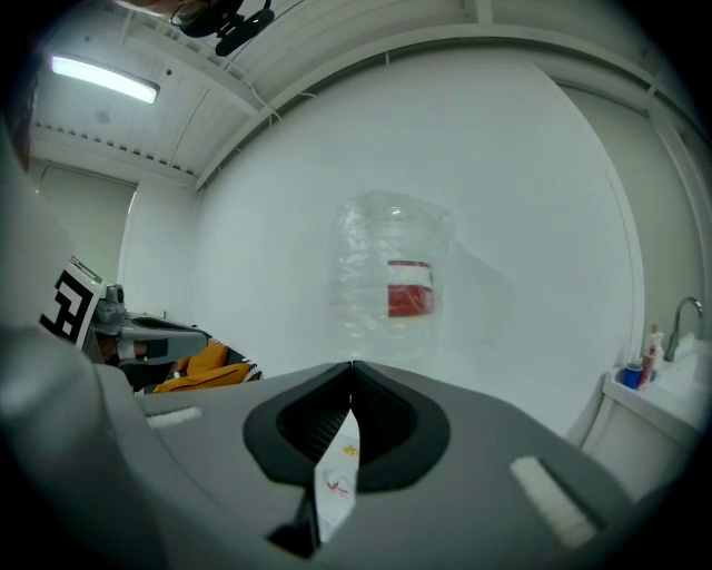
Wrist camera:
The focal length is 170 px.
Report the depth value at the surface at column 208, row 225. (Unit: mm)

around 1723 mm

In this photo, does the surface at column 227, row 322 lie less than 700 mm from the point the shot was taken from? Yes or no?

no

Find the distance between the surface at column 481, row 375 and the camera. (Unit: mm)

around 441 mm

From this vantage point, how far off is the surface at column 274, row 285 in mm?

around 925 mm

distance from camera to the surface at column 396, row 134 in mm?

around 691 mm

